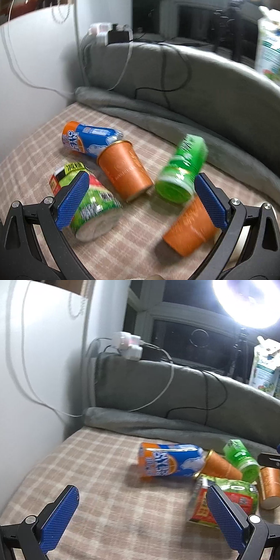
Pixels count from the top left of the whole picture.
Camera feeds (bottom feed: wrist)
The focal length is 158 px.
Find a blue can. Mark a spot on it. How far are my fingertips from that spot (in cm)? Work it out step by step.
Where the fingertips would meet: pixel (142, 482), depth ≈ 13.1 cm
Blue can: pixel (171, 460), depth ≈ 27.4 cm
Ahead = object depth - fingertip depth = 27.4 - 13.1 = 14.3 cm
Right of the fingertips ≈ 5.1 cm
Down from the fingertips ≈ 0.0 cm
Distance = sqrt(ahead^2 + right^2 + down^2) = sqrt(14.3^2 + 5.1^2 + 0.0^2) = 15.2 cm
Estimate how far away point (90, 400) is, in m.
0.460
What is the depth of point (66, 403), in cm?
40.6
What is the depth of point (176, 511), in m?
0.237
